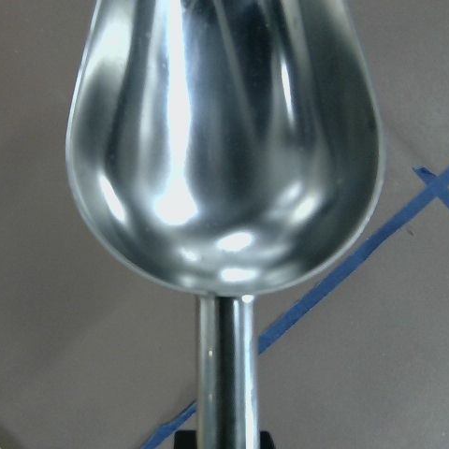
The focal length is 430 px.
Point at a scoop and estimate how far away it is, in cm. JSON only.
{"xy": [225, 145], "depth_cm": 12.1}
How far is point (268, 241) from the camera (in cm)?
11.7
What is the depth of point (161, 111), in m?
0.121
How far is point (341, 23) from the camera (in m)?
0.158
